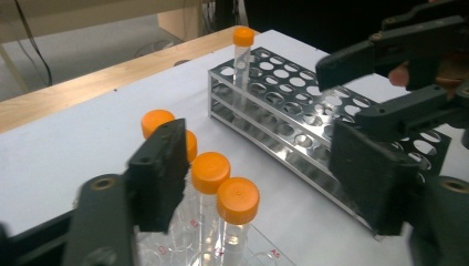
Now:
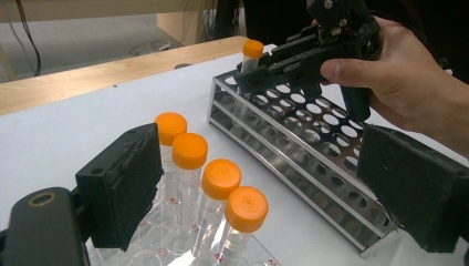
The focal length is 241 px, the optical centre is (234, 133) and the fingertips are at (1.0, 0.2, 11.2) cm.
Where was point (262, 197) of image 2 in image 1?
[253, 187]
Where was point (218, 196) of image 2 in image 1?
[208, 191]
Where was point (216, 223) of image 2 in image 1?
[215, 217]
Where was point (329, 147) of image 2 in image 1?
[332, 130]
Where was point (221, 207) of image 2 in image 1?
[215, 201]
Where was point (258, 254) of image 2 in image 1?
[260, 244]
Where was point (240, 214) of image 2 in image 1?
[230, 207]
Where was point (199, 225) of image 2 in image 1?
[199, 221]
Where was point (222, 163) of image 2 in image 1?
[210, 156]
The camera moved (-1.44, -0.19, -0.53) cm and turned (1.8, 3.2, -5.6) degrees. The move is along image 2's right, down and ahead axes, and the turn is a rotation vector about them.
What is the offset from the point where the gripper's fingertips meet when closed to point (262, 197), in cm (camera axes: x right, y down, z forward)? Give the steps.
Match in image 1: (253, 187)
Lens distortion: small
With the camera's turn undone = (253, 187) rotated by (-1.8, -3.2, 5.6) degrees = (234, 196)
Parallax in x = 234 - 262 = -28 px
Pixels from centre = 234 - 234 = 0 px
Depth = (focal length * move right - pixels from centre * move ahead) / parallax = (241 * (-1.44) - 0 * (-0.53)) / (-28) = (-347.04 - 0) / (-28) = -347.04 / (-28) = 12.4 cm
Right of the camera = (x - centre x) * depth / focal length = (262 - 234) * 12.4 / 241 = 1.4 cm
Down from the camera = (y - centre y) * depth / focal length = (197 - 133) * 12.4 / 241 = 3.3 cm
From the fingertips = (right, down, depth) - fingertips = (1.4, 3.3, 12.4) - (1.0, 0.2, 11.2) = (0.4, 3.1, 1.2) cm
Would closing now pinch that exact spot? no
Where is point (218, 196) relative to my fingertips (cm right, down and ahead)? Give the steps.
Match in image 1: (208, 191)
Lens distortion: small
With the camera's turn undone = (208, 191) rotated by (-1.8, -3.2, 5.6) degrees = (188, 196)
Parallax in x = 188 - 218 = -30 px
Pixels from centre = 188 - 234 = -46 px
Depth = (focal length * move right - pixels from centre * move ahead) / parallax = (241 * (-1.44) - (-46) * (-0.53)) / (-30) = (-347.04 - 24.38) / (-30) = -371.42 / (-30) = 12.4 cm
Right of the camera = (x - centre x) * depth / focal length = (218 - 234) * 12.4 / 241 = -0.8 cm
Down from the camera = (y - centre y) * depth / focal length = (196 - 133) * 12.4 / 241 = 3.2 cm
From the fingertips = (right, down, depth) - fingertips = (-0.8, 3.2, 12.4) - (1.0, 0.2, 11.2) = (-1.8, 3.0, 1.2) cm
Would closing now pinch that exact spot? no
